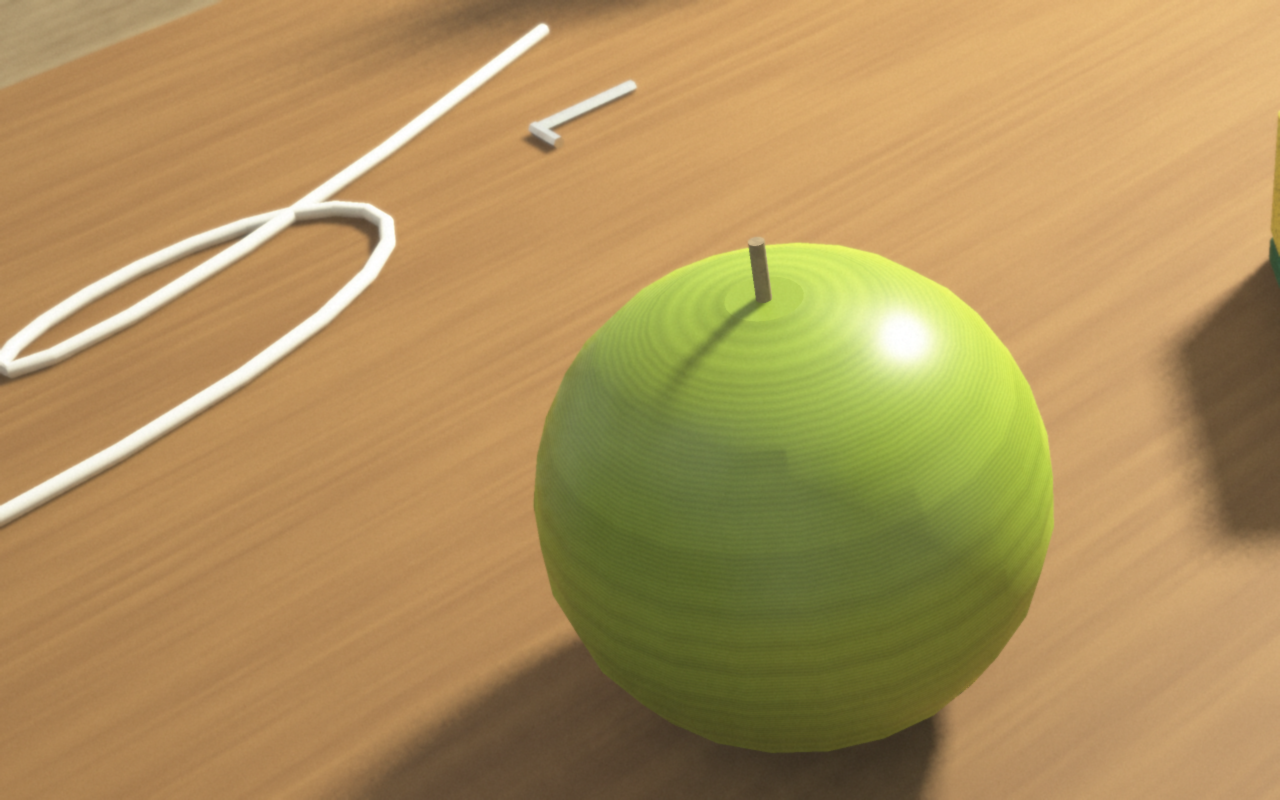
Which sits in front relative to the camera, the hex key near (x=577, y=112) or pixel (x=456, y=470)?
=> Pixel (x=456, y=470).
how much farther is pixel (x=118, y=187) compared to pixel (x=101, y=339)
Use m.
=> Approximately 0.068 metres.
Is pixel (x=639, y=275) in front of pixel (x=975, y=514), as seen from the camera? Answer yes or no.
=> no
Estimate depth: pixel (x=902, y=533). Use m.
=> It's roughly 0.247 metres from the lens.
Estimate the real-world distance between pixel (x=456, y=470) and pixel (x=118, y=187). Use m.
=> My estimate is 0.189 metres.
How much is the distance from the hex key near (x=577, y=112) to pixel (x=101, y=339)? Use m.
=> The distance is about 0.145 metres.
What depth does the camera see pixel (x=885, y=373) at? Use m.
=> About 0.253 metres.
